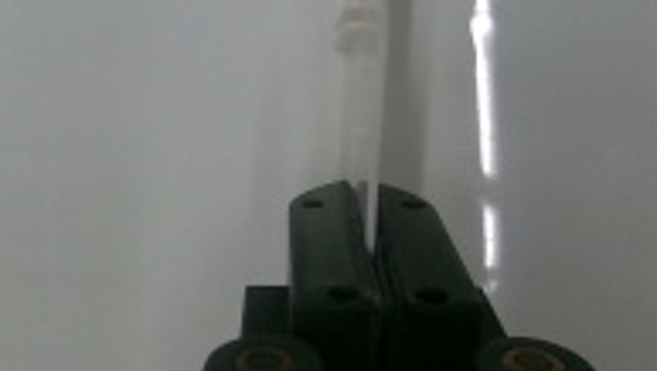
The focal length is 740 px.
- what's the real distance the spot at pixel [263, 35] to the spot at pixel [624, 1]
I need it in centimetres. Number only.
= 8.1
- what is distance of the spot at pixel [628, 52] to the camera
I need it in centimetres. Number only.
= 17.2
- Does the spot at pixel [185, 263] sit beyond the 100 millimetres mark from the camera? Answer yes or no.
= yes
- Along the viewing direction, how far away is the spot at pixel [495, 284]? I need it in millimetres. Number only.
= 171
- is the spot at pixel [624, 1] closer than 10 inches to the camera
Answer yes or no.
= yes
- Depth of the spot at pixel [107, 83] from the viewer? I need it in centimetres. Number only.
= 16.3
